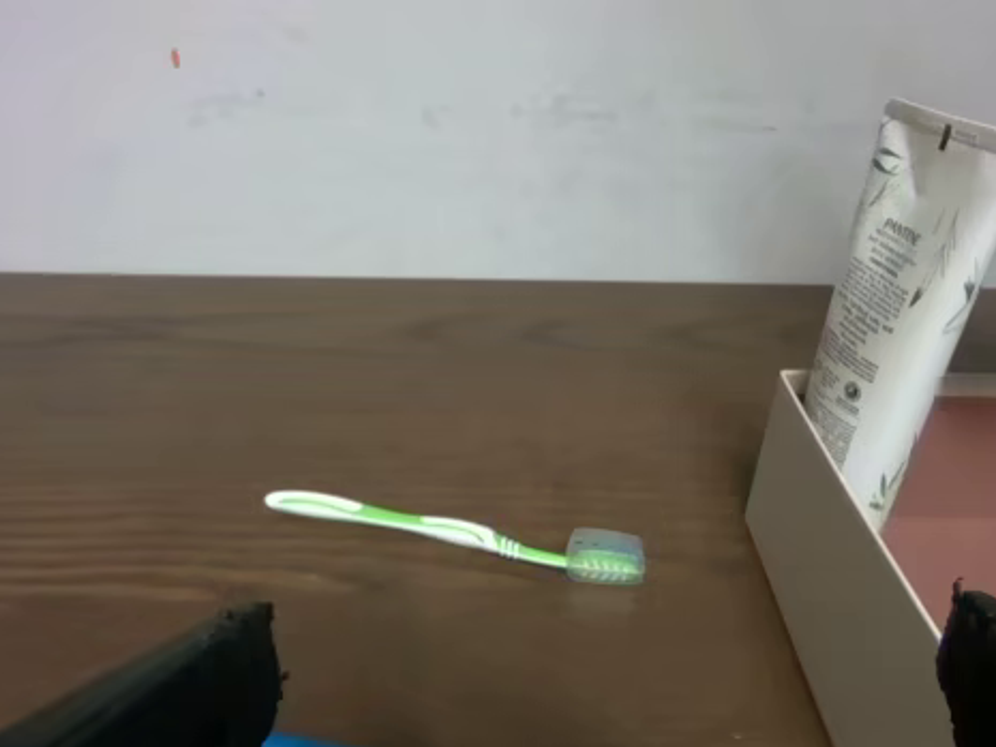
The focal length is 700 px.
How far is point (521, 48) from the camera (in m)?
0.515
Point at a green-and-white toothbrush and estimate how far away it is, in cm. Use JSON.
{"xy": [602, 559], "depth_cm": 31.9}
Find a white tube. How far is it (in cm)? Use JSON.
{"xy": [949, 163], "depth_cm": 23.6}
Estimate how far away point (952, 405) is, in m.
0.332
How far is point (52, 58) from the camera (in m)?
0.483
